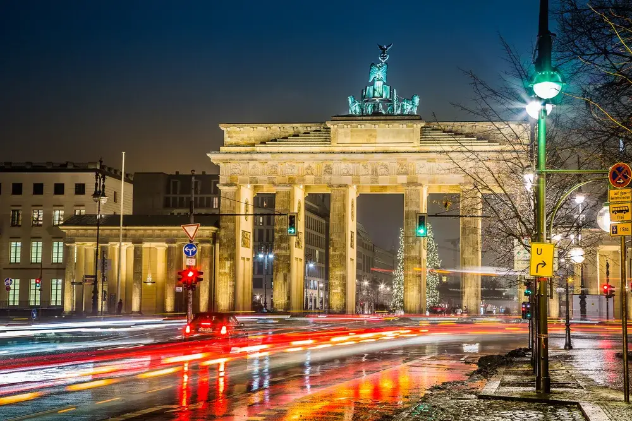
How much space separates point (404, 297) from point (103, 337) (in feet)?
133

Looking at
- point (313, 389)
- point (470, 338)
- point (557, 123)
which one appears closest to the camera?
point (313, 389)

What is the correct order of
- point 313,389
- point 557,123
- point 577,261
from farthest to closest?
point 577,261 > point 557,123 > point 313,389

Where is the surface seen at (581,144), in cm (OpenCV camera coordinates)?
(616, -154, 2009)

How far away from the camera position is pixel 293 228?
164 ft

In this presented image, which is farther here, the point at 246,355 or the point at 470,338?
the point at 470,338

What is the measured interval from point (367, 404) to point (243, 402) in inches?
95.6

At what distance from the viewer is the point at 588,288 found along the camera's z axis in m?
76.8

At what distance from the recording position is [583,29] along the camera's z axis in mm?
19672

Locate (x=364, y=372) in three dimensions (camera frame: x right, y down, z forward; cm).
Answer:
(138, 454, 2436)

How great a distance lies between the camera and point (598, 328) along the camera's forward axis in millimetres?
53594

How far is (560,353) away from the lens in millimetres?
30641

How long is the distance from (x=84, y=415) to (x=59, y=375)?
7457mm

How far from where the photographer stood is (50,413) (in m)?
15.0

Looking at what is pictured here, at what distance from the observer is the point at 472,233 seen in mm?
76875

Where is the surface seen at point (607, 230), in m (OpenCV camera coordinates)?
(5.63, 0.38, 16.75)

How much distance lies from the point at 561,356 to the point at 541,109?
44.1ft

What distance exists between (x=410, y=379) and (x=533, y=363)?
151 inches

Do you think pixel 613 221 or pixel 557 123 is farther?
pixel 557 123

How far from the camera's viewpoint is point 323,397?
58.6 ft

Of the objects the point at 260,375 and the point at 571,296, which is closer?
the point at 260,375

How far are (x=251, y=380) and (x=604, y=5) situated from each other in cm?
1193

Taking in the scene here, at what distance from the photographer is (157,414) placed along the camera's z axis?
591 inches
